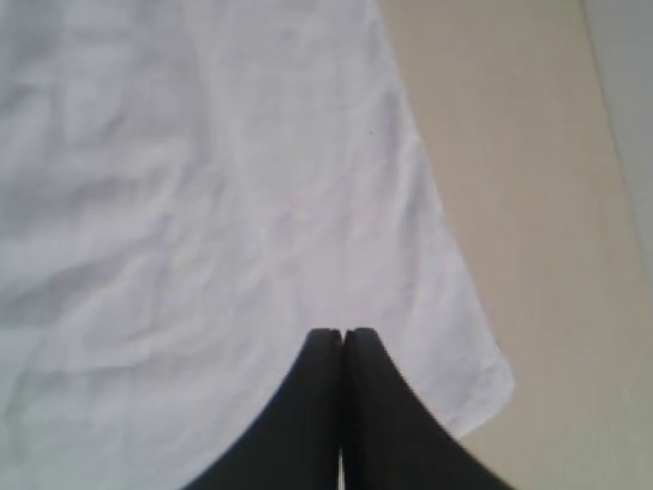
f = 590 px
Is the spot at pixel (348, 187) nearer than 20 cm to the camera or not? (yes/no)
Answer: No.
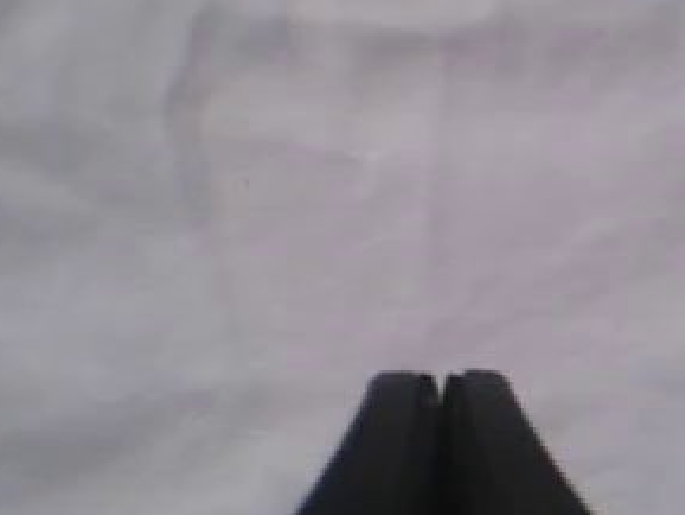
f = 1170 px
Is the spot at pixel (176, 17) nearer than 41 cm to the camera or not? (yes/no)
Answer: Yes.
